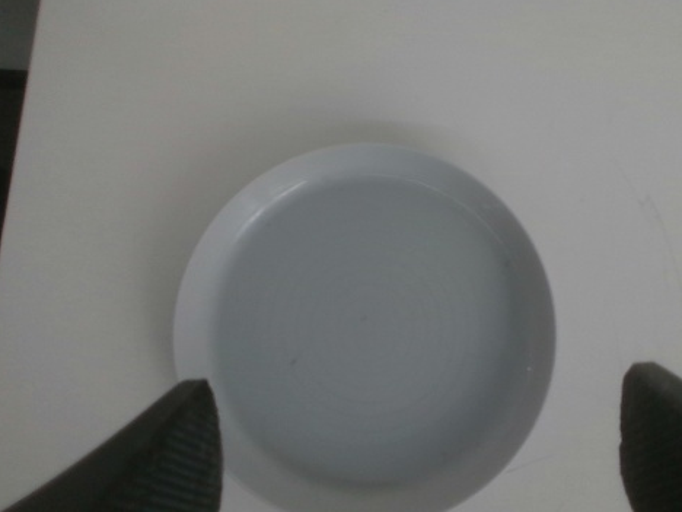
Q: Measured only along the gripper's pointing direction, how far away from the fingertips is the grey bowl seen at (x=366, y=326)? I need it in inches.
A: 7.5in
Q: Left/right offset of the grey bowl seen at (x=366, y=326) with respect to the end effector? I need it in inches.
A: 0.9in to the left
